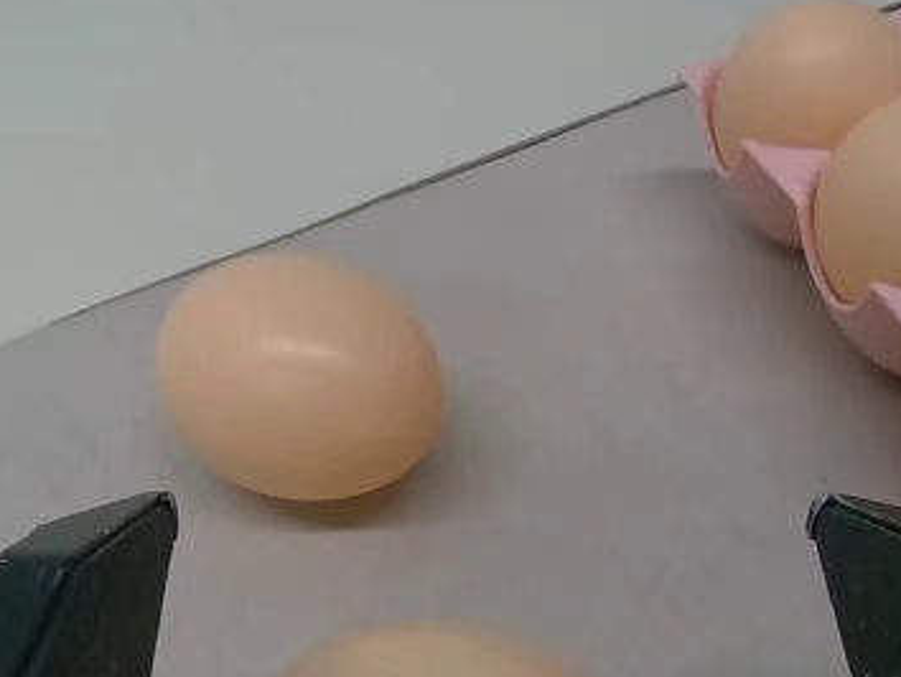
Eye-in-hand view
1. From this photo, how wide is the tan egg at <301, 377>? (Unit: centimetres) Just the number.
4.5
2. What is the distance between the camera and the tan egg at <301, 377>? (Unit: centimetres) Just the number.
15.0
